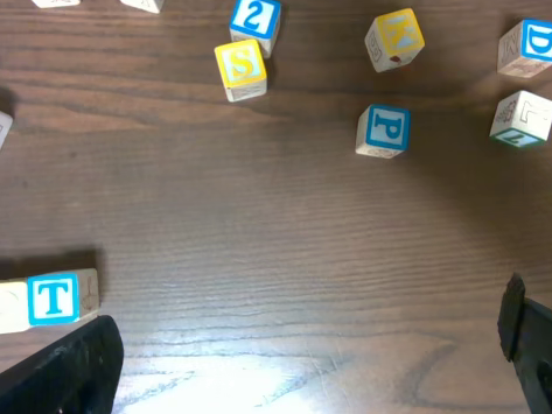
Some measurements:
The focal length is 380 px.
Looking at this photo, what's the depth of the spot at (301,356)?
The spot at (301,356) sits about 27.6 cm away.
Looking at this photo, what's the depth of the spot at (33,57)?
The spot at (33,57) sits about 28.5 cm away.
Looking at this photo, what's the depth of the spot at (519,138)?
The spot at (519,138) sits about 27.4 cm away.
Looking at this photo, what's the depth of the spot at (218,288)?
The spot at (218,288) sits about 27.8 cm away.
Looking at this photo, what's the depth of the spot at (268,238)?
The spot at (268,238) sits about 28.1 cm away.
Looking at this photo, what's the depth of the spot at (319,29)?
The spot at (319,29) sits about 29.3 cm away.
